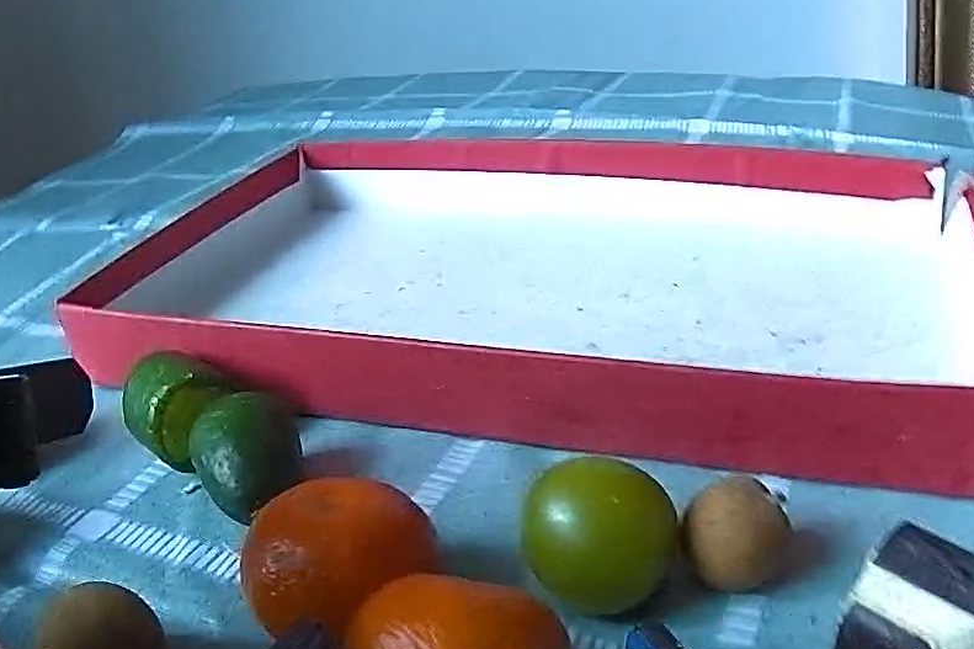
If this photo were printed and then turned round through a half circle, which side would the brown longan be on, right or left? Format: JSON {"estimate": "left"}
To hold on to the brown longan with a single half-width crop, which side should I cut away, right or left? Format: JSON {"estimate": "left"}
